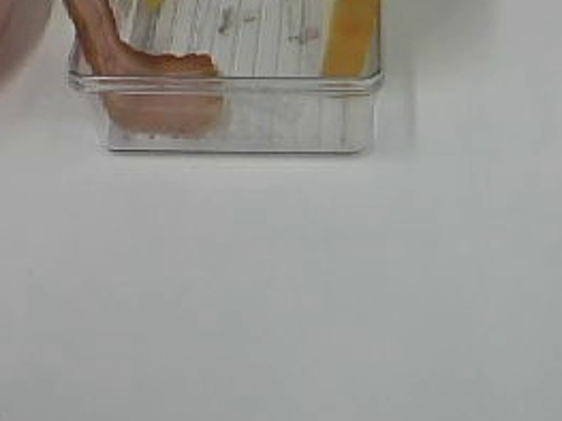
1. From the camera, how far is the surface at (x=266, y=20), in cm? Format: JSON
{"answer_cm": 53.8}
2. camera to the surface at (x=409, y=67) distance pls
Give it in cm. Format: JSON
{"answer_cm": 51.1}
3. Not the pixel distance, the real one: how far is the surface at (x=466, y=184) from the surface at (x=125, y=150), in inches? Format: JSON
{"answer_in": 6.0}
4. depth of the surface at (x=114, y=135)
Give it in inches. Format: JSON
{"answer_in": 18.9}
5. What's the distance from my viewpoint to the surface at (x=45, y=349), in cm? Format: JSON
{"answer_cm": 41.9}
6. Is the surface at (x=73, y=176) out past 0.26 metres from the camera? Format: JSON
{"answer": true}
